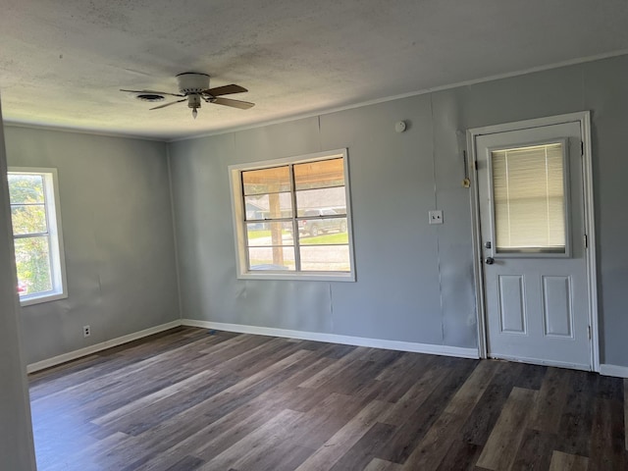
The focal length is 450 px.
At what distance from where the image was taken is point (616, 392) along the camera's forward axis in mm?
3236

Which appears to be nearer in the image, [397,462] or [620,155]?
[397,462]

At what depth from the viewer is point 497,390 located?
342 cm

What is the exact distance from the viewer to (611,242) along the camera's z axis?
3479mm

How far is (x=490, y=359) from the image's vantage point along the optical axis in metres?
4.03

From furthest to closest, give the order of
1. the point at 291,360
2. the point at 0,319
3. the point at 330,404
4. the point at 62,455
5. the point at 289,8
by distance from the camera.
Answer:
the point at 291,360, the point at 330,404, the point at 62,455, the point at 289,8, the point at 0,319

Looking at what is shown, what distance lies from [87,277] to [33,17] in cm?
345

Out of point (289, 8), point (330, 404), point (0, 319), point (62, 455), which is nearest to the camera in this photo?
point (0, 319)

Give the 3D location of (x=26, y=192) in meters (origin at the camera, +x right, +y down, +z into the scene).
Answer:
(-2.93, -0.43, 4.60)

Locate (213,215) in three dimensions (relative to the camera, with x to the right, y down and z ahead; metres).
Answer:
(-1.26, -0.25, 5.67)

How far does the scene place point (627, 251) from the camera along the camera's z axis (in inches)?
135

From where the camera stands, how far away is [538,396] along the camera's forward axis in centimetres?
325

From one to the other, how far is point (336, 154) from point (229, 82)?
152 cm

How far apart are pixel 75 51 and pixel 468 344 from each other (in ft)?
12.5

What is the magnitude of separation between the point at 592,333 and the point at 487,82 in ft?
7.29

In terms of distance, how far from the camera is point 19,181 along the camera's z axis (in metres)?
4.55

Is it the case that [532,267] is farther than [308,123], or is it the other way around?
[308,123]

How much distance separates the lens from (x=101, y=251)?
519 centimetres

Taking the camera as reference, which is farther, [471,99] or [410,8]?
[471,99]

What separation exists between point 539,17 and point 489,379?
2618 millimetres

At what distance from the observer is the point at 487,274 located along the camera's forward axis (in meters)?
4.00

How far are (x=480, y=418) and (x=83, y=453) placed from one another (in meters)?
2.57

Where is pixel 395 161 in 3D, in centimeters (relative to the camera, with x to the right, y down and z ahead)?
(79, -71, 435)
